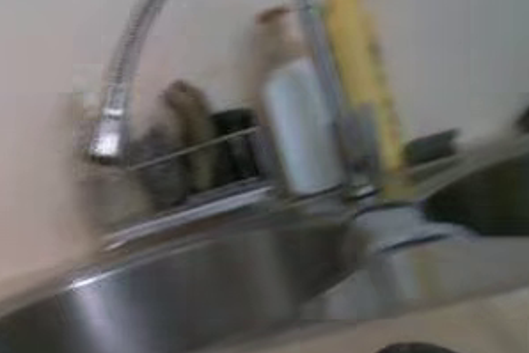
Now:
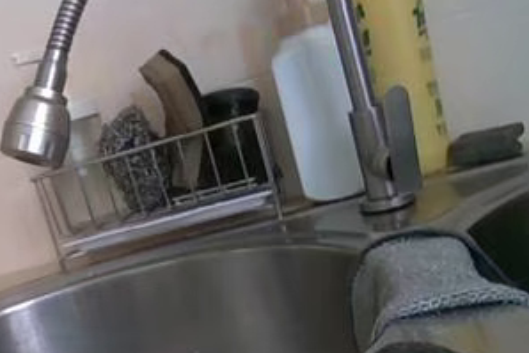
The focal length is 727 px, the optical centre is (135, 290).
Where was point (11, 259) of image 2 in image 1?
[52, 255]
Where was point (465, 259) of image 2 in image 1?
[421, 217]
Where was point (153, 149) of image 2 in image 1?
[176, 158]
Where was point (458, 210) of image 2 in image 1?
[413, 193]
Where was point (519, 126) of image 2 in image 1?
[456, 131]
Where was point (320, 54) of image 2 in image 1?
[302, 80]
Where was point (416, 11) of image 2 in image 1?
[372, 46]
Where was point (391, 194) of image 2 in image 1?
[365, 183]
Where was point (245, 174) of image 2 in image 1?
[249, 175]
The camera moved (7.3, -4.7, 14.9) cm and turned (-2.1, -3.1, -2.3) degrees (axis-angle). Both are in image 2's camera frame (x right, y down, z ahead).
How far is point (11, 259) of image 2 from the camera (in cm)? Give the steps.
Same point in image 1: (52, 255)
Lens distortion: small
Corrected for the turn = (52, 255) rotated by (2.1, 3.1, 2.3) degrees = (93, 226)
Disparity in x = 93 - 11 = 82 px
Pixels from centre = 93 - 135 = -42 px
Depth = (focal length * move right - pixels from centre * move ahead) / disparity = (727 * 7.3 - (-42) * 14.9) / 82 = (5307.1 - (-625.8)) / 82 = 5932.9 / 82 = 72.4 cm
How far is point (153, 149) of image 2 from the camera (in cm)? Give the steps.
Same point in image 1: (176, 158)
Lens distortion: small
Corrected for the turn = (176, 158) rotated by (2.1, 3.1, 2.3) degrees = (222, 132)
Disparity in x = 222 - 153 = 69 px
Pixels from centre = 222 - 135 = 87 px
Depth = (focal length * move right - pixels from centre * move ahead) / disparity = (727 * 7.3 - 87 * 14.9) / 69 = (5307.1 - 1296.3) / 69 = 4010.8 / 69 = 58.1 cm
